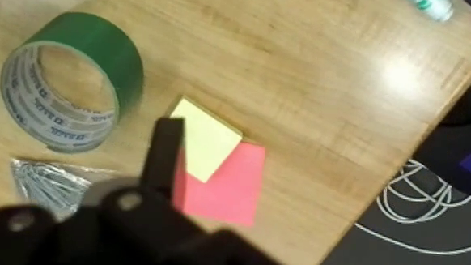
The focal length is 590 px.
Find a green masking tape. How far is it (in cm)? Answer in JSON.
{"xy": [72, 129], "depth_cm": 42.1}
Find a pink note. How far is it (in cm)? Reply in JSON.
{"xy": [219, 199], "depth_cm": 45.5}
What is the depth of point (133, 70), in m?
0.40
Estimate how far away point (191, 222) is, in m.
0.11
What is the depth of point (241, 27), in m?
0.39
